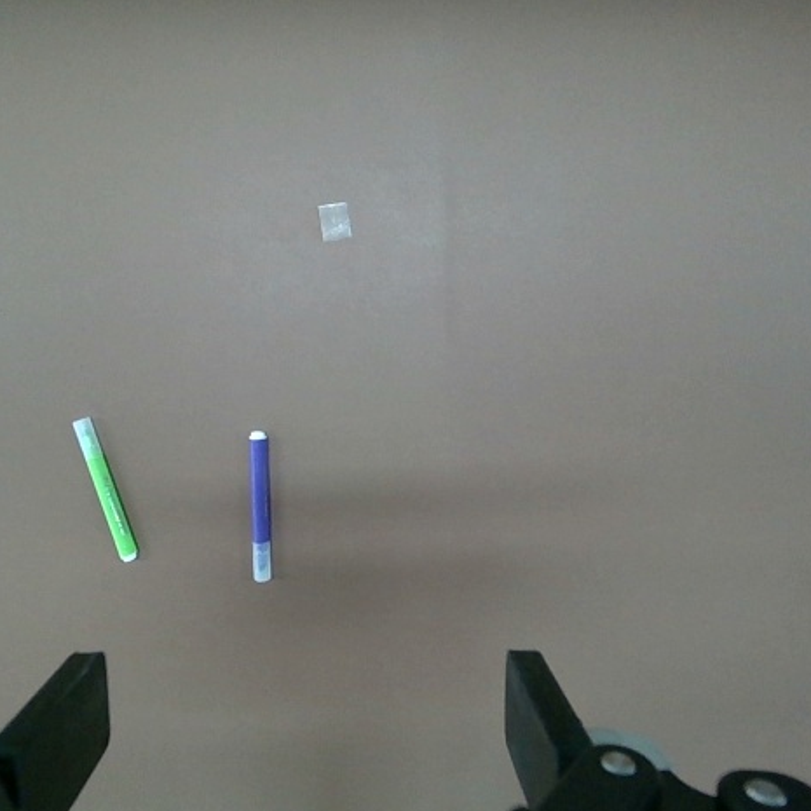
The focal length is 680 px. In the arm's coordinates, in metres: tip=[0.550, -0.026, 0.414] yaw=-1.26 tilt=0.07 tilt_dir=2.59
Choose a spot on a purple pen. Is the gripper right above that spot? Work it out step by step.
Purple pen: at (258, 506)
Spot straight below the gripper: (365, 419)
Error right in the image ≈ -0.094 m
Error up in the image ≈ -0.076 m
Image right, in the arm's axes = (cos(yaw), sin(yaw)) = (cos(-1.26), sin(-1.26)) = (0.306, -0.952)
Image up, in the arm's axes = (-sin(yaw), cos(yaw)) = (0.952, 0.306)
Move = error right × image right + error up × image up = -0.094 × (0.306, -0.952) + (-0.076) × (0.952, 0.306) = (-0.101, 0.066) m
Target = tip + move = (0.550, -0.026) + (-0.101, 0.066) = (0.449, 0.040) m
Distance to move = √((-0.101)² + 0.066²) = 0.121 m
Lined up (within 0.02 m)? 0.121 ≥ 0.02, so no
